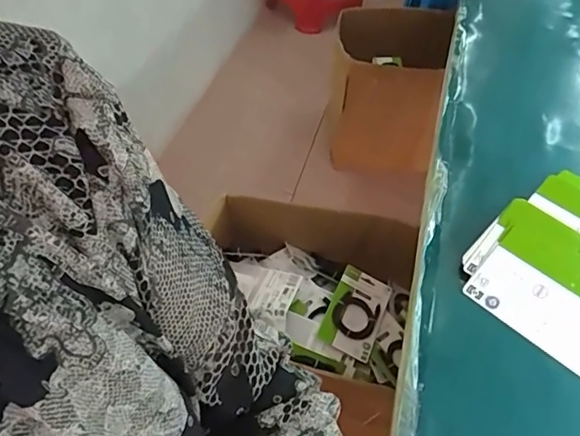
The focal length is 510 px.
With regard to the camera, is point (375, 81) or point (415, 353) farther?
point (375, 81)

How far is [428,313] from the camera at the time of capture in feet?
1.855

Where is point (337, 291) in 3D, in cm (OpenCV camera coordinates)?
(9.0, 14.0, 97.4)

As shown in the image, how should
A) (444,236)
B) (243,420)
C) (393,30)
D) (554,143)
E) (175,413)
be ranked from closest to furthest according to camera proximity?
(175,413), (243,420), (444,236), (554,143), (393,30)

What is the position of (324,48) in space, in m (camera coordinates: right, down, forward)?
(0.152, -0.754, 2.281)

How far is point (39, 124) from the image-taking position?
20.9 centimetres

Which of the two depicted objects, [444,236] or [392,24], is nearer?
[444,236]

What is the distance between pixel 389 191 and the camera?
203.4 cm

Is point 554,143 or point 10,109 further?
point 554,143

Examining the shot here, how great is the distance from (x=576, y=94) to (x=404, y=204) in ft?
3.676

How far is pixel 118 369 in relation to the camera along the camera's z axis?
22.7cm

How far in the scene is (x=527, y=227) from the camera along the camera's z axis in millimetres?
590

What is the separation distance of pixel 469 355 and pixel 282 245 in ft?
1.940

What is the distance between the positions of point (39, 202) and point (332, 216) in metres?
0.821

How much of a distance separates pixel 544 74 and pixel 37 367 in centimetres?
104.9

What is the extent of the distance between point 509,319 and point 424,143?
131.9 cm

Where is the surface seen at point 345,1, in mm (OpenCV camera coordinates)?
(251, -986, 2333)

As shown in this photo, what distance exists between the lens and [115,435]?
0.230 meters

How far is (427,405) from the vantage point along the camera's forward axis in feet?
1.674

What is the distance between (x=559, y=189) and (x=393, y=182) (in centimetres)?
138.4

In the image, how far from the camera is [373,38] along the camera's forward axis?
1723mm

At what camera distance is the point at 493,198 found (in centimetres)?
67.1

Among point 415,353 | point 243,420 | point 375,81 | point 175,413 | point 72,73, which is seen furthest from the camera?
point 375,81
